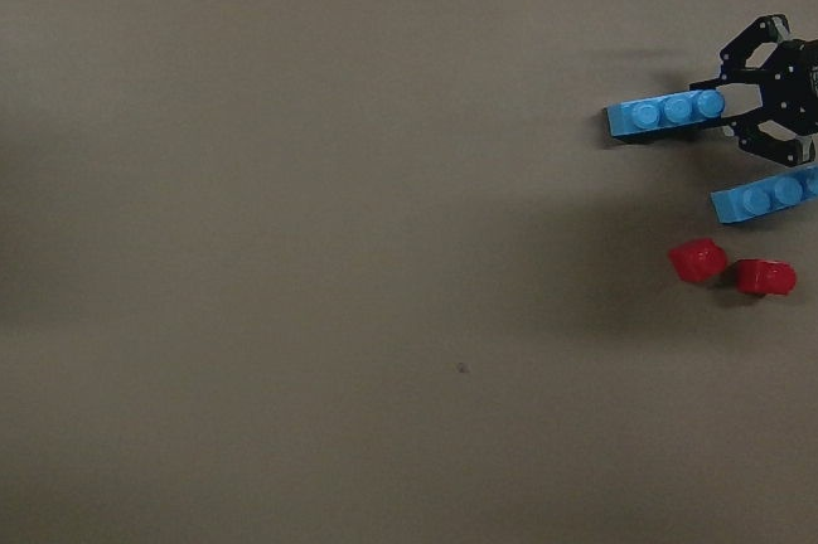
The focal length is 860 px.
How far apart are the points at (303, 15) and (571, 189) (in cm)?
31.8
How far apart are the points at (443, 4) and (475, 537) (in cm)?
51.8
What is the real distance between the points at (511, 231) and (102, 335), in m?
0.412
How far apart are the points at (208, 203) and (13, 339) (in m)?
0.230
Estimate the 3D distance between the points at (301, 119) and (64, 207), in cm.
25.0
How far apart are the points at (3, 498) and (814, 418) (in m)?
0.777
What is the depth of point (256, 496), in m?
0.817
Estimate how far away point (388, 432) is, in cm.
82.8
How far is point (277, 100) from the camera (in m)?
0.868
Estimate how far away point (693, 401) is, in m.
0.834
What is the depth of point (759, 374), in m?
0.835
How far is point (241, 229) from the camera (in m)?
0.849
